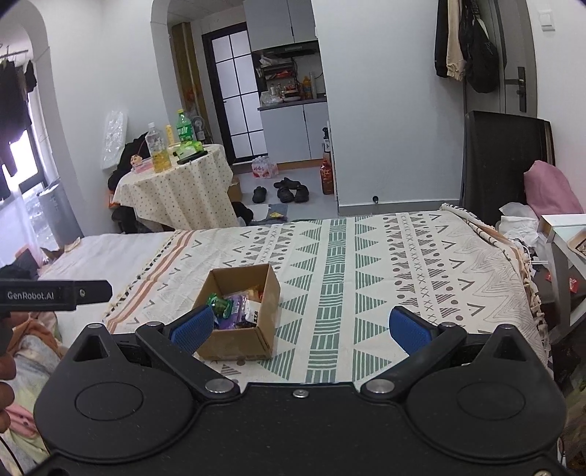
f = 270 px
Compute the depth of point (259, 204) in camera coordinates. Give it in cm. approximately 226 cm
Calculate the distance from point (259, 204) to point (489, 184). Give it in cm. approximately 182 cm
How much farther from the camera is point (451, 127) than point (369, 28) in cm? approximately 24 cm
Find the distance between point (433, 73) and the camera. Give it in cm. approximately 130 cm
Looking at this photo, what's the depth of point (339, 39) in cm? approximately 131 cm
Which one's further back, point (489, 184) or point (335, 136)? point (335, 136)
